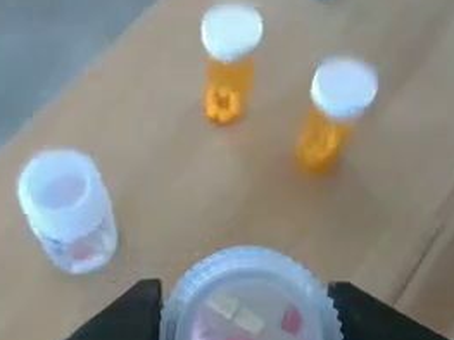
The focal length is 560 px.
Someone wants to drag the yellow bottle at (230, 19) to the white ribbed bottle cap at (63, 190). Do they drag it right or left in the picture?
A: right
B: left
B
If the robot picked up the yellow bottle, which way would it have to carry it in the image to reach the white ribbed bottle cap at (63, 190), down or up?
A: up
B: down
B
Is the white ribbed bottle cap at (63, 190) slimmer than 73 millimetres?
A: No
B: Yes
B
